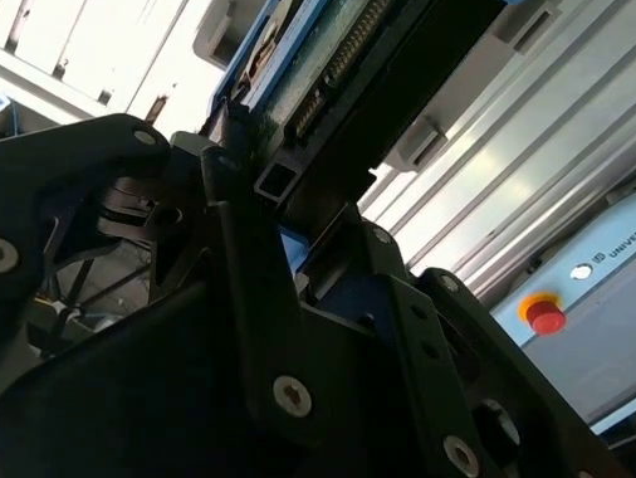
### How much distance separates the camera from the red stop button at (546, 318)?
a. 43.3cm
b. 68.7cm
a. 43.3cm

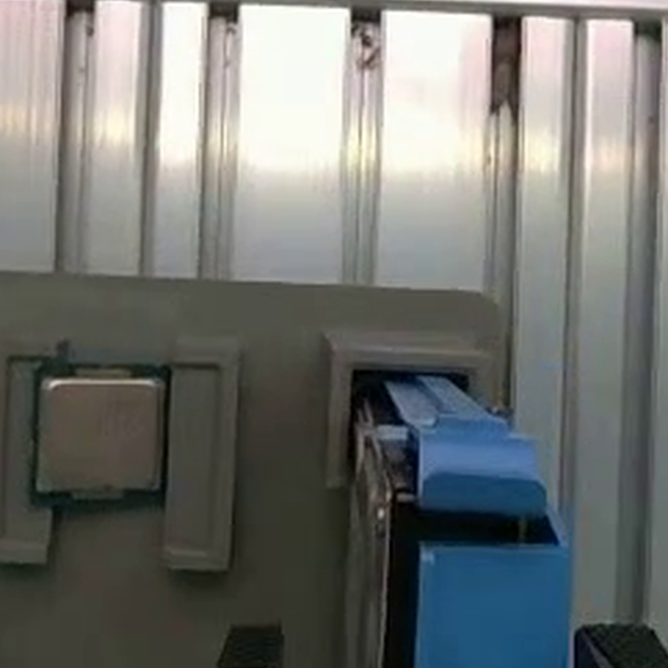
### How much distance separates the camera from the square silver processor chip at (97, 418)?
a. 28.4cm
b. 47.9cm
a. 28.4cm

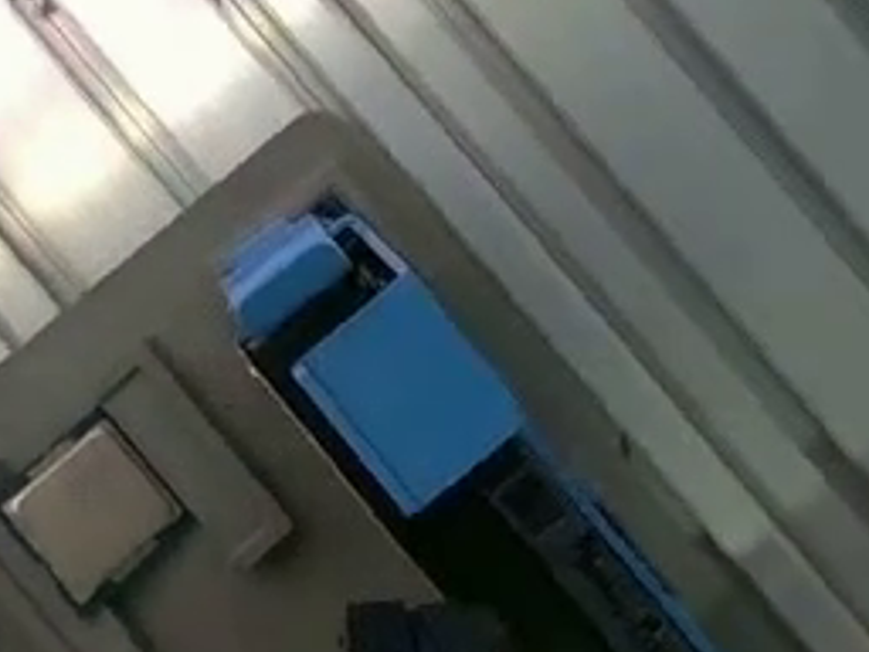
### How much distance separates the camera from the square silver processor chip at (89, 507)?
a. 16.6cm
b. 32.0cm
b. 32.0cm

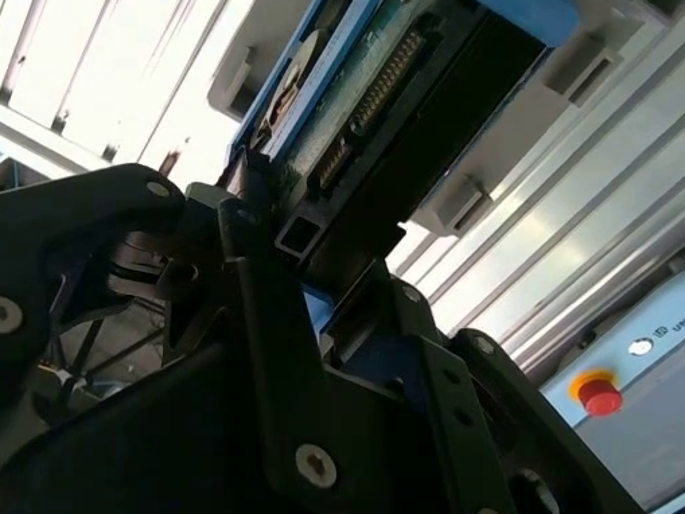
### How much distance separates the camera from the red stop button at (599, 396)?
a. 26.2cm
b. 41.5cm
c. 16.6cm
b. 41.5cm

